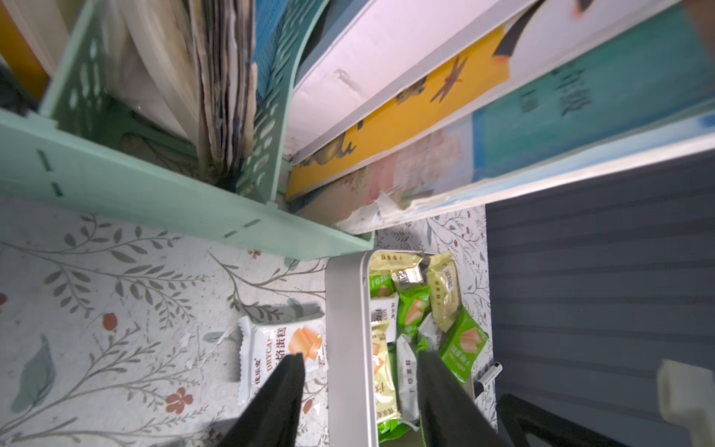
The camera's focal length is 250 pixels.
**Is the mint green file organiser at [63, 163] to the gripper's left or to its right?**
In the photo, the mint green file organiser at [63, 163] is found to the left of the gripper.

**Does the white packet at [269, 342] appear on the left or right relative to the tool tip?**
To reach the white packet at [269, 342], the hand has to go left.

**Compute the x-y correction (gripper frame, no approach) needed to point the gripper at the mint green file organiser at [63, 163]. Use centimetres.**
To line the gripper up with the mint green file organiser at [63, 163] in its own frame, it should move 11.4 centimetres left and 6.4 centimetres up.

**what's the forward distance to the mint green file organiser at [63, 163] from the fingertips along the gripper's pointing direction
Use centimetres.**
The mint green file organiser at [63, 163] lies ahead of the gripper tips, along the gripper axis, by 3.4 centimetres.

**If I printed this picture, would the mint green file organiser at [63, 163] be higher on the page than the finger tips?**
Yes.

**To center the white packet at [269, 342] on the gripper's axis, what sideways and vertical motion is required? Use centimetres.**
The sideways and vertical offset from the gripper's axis to the white packet at [269, 342] is 6.7 centimetres left and 7.5 centimetres down.

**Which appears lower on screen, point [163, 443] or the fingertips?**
Point [163, 443] is lower in the photo.

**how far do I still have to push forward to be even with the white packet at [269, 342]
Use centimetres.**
The along-axis distance from the fingertips to the white packet at [269, 342] works out to 7.0 centimetres.

